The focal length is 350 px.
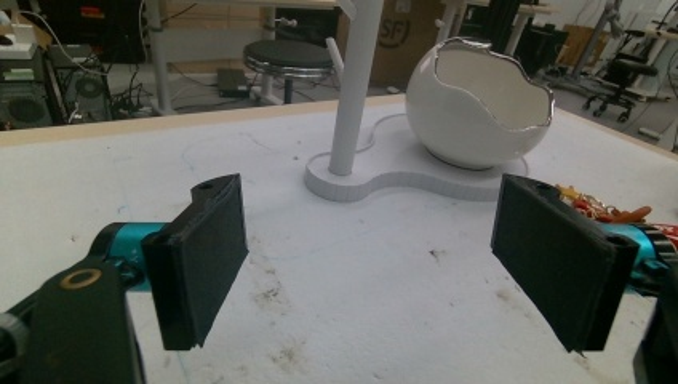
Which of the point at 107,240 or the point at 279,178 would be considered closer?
the point at 107,240

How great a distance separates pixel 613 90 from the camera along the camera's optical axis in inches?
124.74

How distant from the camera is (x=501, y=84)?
356 mm

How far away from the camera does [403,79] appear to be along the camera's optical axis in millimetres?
2653

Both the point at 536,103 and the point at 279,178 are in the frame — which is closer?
the point at 279,178

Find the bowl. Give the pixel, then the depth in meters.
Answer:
(478, 103), 0.275 meters

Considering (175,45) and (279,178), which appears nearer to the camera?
(279,178)

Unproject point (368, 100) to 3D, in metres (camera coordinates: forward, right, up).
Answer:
(0.514, 0.043, 0.136)

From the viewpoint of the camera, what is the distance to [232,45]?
1.76 metres

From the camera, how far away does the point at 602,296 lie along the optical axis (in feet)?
0.22

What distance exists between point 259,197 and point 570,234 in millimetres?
228

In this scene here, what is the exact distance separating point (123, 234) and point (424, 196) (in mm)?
265

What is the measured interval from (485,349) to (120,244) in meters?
0.19

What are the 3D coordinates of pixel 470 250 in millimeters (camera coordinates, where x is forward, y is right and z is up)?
(260, 99, -44)

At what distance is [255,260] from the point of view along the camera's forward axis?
0.22 metres

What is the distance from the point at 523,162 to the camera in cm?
37.4

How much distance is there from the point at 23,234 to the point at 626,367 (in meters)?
0.36

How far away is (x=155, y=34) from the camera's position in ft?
4.85
